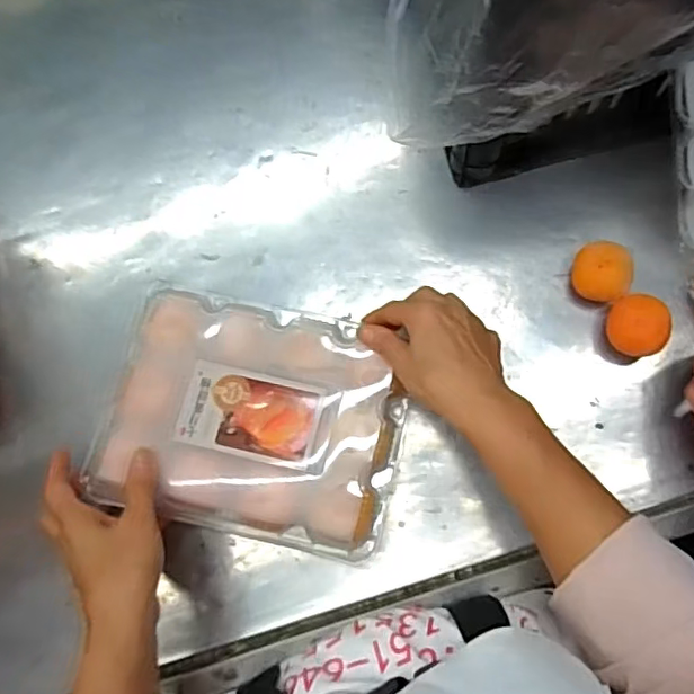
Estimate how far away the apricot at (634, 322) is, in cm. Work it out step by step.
Opposite edges: (603, 326), (672, 326)
True size ≈ 5.6 cm
Size in pixels = 672 - 603 = 69 px
Focal length ≈ 640 px
Distance = focal length * true size / size in pixels = 640 * 5.6 / 69 = 51.9 cm
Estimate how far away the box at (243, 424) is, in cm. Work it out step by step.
Opposite edges: (117, 391), (398, 454)
True size ≈ 22.1 cm
Size in pixels = sqrt((398 - 117)^2 + (454 - 391)^2) = 288 px
Distance = focal length * true size / size in pixels = 640 * 22.1 / 288 = 49.1 cm
